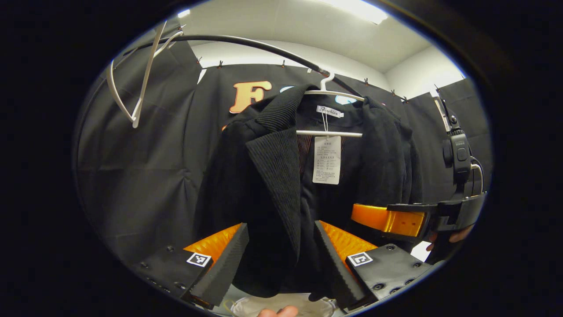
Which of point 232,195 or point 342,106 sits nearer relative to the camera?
point 232,195

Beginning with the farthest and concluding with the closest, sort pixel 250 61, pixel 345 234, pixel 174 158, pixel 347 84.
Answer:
pixel 250 61 → pixel 174 158 → pixel 347 84 → pixel 345 234

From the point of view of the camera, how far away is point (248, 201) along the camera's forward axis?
189mm

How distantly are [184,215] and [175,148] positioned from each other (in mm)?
462

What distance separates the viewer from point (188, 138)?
76.5 cm

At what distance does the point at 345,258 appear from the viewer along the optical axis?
0.065 meters

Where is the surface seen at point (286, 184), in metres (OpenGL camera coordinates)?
(0.007, -0.032, -0.165)

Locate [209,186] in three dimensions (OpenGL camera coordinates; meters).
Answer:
(-0.130, -0.054, -0.228)

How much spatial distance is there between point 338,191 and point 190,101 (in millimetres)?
1072

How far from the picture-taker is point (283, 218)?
0.146m

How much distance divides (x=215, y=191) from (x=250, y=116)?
16.0cm

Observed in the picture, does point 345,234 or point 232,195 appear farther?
point 232,195

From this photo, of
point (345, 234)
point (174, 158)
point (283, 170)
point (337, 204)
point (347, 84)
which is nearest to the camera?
point (345, 234)

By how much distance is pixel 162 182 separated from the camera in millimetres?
548

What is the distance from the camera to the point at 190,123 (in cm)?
77.3

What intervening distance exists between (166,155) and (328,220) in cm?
83.3

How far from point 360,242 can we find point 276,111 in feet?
0.650

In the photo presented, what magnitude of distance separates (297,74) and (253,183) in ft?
3.497

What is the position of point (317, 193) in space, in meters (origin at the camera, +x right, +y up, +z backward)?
(0.063, -0.063, -0.233)

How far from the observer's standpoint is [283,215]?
147mm

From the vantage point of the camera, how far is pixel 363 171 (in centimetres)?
19.9

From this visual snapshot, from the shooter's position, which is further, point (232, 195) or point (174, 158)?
point (174, 158)

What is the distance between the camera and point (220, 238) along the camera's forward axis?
0.322ft
